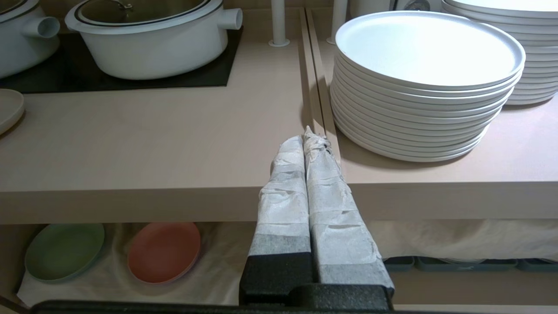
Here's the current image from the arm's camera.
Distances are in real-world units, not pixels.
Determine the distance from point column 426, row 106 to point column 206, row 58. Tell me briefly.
Straight line: 0.470 m.
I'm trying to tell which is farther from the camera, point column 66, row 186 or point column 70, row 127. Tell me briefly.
Point column 70, row 127.
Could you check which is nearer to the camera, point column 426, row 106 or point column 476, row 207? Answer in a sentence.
Pretty sure it's point column 426, row 106.
